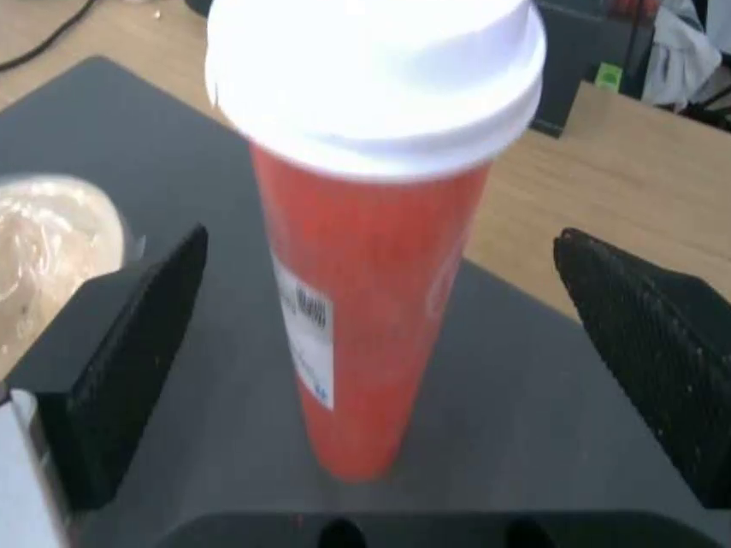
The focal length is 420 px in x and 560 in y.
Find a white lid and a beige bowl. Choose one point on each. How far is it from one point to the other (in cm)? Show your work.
White lid: pixel (394, 74), depth ≈ 8.1 cm
Beige bowl: pixel (20, 241), depth ≈ 23.0 cm
Difference across the image ≈ 19.3 cm
Depth difference = 23.0 − 8.1 = 14.9 cm
Total distance = √(difference across the image² + depth difference²) = √(19.3² + 14.9²) = 24.4 cm
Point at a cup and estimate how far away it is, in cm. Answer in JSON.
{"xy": [377, 104], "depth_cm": 8.0}
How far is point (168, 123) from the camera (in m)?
0.384
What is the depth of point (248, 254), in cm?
30.3
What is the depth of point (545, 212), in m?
0.339
